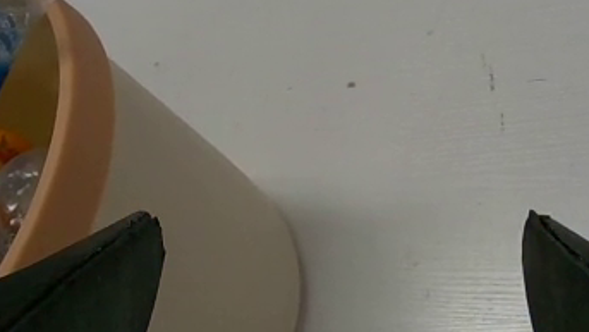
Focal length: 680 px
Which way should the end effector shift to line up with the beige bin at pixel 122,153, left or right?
Left
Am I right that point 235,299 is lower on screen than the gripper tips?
Yes
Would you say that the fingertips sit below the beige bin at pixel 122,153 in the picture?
Yes
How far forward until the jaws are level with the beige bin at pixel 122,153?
0.100 metres
